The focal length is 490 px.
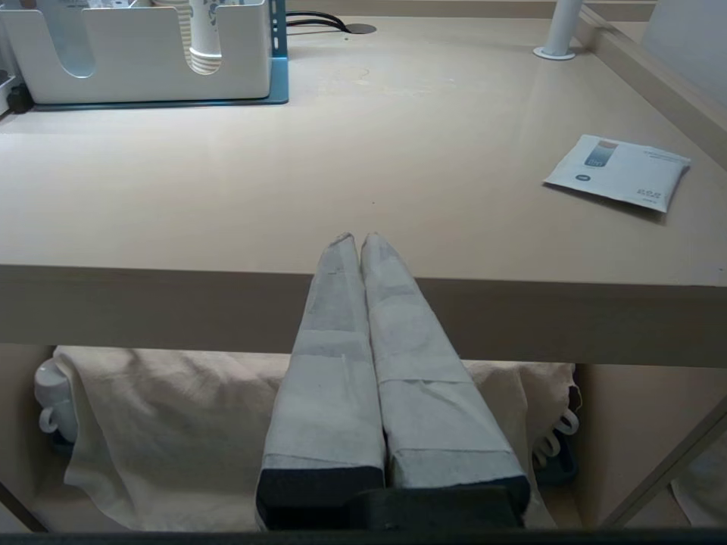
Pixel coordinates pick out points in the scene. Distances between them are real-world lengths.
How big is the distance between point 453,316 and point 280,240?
147mm

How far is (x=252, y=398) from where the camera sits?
2.188 ft

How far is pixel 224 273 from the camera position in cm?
35.5

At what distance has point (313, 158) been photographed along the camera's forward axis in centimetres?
48.4

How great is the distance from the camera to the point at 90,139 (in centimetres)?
49.6

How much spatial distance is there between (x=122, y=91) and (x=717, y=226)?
1.975 feet

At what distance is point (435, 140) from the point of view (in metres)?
0.53

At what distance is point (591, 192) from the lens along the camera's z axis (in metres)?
0.46

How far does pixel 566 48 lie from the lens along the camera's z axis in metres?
0.73

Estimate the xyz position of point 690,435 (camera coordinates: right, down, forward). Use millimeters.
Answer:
(335, 169, 539)

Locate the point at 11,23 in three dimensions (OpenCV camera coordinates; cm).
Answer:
(-37.2, -26.4, 49.0)

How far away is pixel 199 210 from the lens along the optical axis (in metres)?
0.41

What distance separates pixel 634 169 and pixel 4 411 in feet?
2.59

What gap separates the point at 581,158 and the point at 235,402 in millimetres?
513

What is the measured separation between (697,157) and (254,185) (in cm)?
43.5

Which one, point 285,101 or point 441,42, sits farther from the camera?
point 441,42

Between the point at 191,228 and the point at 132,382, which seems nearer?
the point at 191,228

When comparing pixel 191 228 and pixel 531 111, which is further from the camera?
pixel 531 111

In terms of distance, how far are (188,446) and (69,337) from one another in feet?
1.13

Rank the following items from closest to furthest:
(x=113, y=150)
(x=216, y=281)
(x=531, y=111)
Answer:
(x=216, y=281), (x=113, y=150), (x=531, y=111)

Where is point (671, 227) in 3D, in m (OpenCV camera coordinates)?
(0.250, -0.036, 0.428)

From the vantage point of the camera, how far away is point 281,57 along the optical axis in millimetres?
680

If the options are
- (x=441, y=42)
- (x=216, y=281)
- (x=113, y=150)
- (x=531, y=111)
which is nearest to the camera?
(x=216, y=281)
